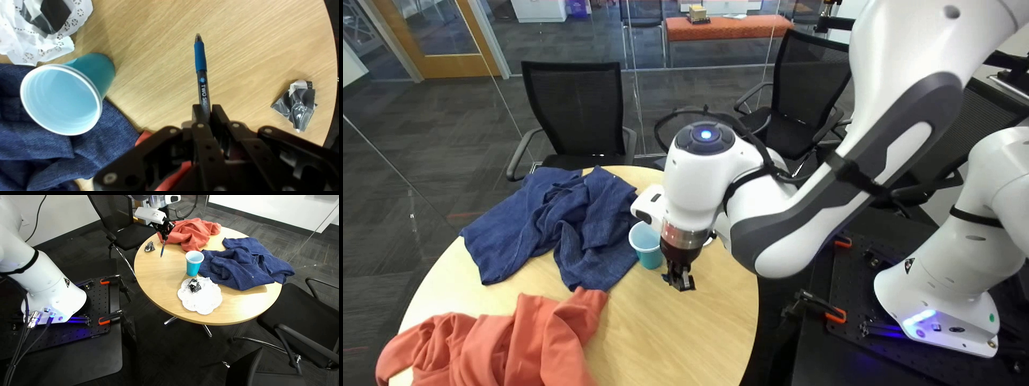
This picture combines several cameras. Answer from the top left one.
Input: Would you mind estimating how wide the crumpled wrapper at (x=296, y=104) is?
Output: about 6.6 cm
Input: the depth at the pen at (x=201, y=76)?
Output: about 17.2 cm
